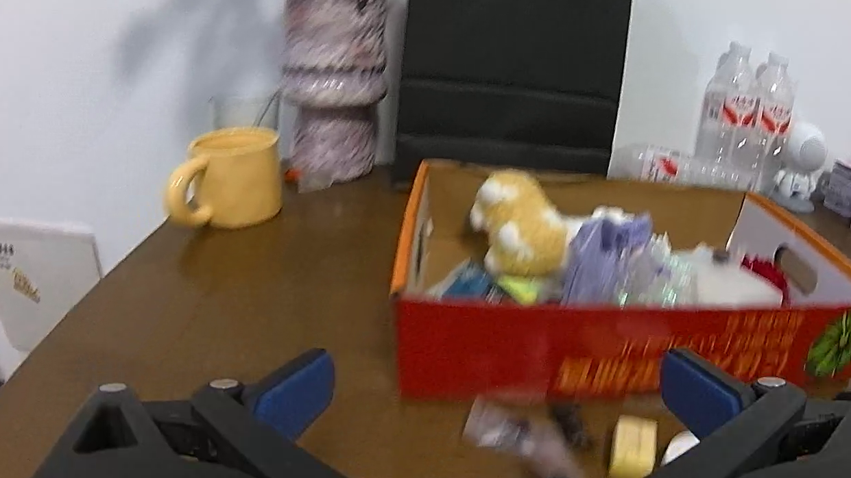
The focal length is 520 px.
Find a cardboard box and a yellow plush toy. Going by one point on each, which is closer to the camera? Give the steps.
Cardboard box: at (458, 347), depth ≈ 25.6 cm
Yellow plush toy: at (522, 223), depth ≈ 37.9 cm
Compare the depths: 25.6 < 37.9
Closer: cardboard box
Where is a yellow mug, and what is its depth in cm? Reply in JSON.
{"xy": [233, 168], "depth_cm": 43.0}
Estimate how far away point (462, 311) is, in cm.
24.7
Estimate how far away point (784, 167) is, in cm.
70.8
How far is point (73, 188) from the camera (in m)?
0.66
